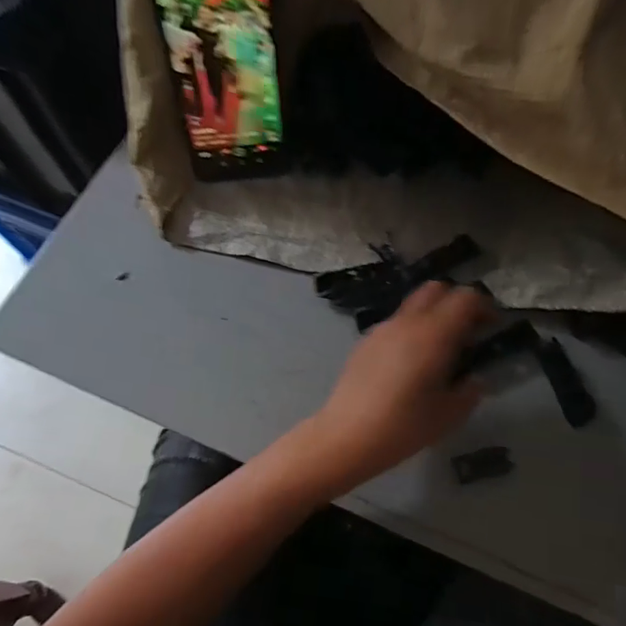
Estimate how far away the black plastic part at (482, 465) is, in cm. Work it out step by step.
Edge pixels: (452, 471), (511, 458)
Physical size ≈ 4.2 cm
Size in the image = √((511 - 452)² + (471 - 458)²) = 60 px
Focal length ≈ 480 px
Distance = focal length × physical size / size in the image = 480 × 4.2 / 60 = 33.6 cm
